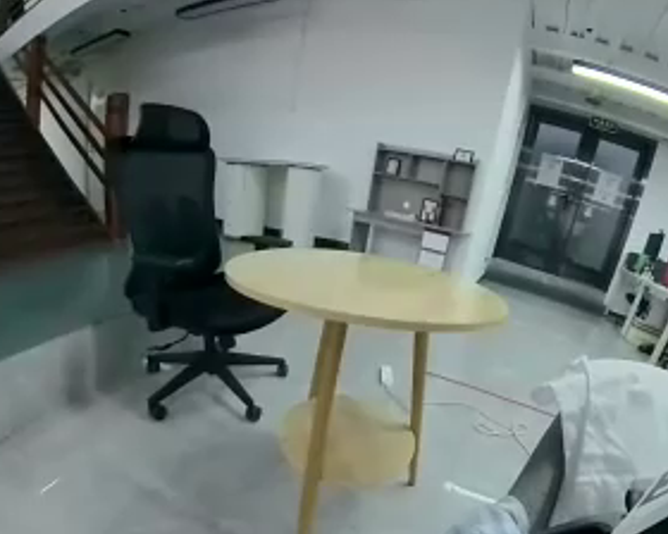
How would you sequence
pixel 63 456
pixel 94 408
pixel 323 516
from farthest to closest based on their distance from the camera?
1. pixel 94 408
2. pixel 63 456
3. pixel 323 516

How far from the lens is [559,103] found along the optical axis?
13.861ft

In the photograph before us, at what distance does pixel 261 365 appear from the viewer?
5.798 ft

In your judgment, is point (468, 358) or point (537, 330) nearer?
point (468, 358)

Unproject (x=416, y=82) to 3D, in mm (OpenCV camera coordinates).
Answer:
(646, -1615, 3131)

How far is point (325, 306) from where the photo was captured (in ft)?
1.744

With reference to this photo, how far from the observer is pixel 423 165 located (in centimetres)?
318.7

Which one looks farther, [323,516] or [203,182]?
[203,182]

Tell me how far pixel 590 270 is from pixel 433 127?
11.000 ft

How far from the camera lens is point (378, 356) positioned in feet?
6.615

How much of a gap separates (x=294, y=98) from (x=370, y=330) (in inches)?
99.00

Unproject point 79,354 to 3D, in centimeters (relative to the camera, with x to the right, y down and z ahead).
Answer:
(-107.2, 28.6, 137.0)

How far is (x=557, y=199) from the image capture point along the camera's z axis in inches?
186.76

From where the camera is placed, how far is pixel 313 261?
2.913 ft

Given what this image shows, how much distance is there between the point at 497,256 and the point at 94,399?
5.240 metres

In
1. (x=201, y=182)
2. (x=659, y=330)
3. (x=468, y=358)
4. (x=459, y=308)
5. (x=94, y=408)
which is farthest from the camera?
(x=659, y=330)

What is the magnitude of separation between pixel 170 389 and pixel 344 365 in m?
0.890

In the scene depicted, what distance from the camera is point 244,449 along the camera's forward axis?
1.152 m

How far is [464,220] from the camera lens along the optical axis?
304.4 cm

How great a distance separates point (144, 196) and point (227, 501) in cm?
111.6

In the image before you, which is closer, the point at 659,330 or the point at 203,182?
the point at 203,182

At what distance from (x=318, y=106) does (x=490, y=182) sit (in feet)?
5.646

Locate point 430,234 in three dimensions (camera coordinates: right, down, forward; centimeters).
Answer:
(72.6, -26.6, 279.3)
